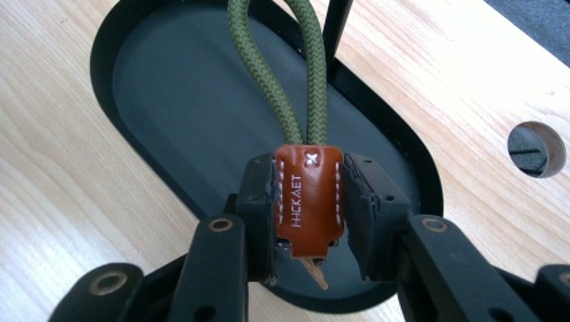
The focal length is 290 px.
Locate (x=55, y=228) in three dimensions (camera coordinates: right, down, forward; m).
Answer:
(-0.172, 0.051, 0.218)

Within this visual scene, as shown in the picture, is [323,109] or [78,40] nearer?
[323,109]

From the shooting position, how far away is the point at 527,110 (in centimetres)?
24.8

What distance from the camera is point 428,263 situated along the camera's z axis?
2.35 inches

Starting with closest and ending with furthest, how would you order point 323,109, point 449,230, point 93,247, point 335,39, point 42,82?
point 449,230, point 323,109, point 335,39, point 93,247, point 42,82

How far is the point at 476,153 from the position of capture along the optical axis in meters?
0.24

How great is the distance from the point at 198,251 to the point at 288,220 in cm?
4.0

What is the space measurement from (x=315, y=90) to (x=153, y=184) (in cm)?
17.1

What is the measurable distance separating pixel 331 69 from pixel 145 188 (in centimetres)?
17.2

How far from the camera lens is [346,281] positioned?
21.3 centimetres

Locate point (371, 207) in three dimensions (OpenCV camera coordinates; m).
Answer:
(0.023, 0.012, 0.076)

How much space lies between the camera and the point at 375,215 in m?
0.07

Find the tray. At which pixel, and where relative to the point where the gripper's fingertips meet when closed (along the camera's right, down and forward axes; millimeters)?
[168, 101], offset (-104, -56, 129)

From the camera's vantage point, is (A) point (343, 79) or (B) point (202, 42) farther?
(B) point (202, 42)

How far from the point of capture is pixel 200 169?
230 millimetres

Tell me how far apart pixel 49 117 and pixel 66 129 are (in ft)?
0.06

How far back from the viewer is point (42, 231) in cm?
21.7

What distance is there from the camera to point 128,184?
0.741ft
